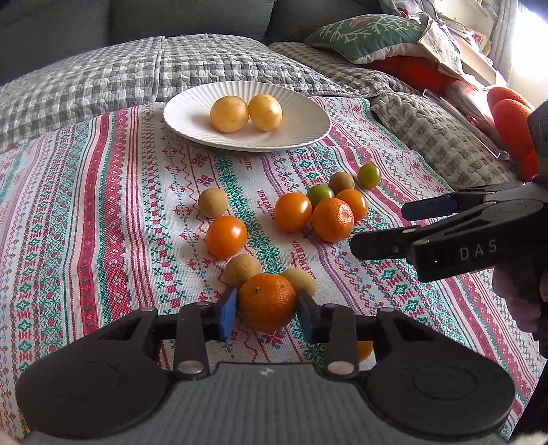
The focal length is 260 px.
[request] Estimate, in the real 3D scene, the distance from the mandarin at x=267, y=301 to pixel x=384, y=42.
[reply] Roughly 26.4 in in a straight line.
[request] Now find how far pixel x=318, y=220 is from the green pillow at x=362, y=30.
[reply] Roughly 23.9 in in a straight line.
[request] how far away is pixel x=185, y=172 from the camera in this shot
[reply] Looks like 10.1 in.
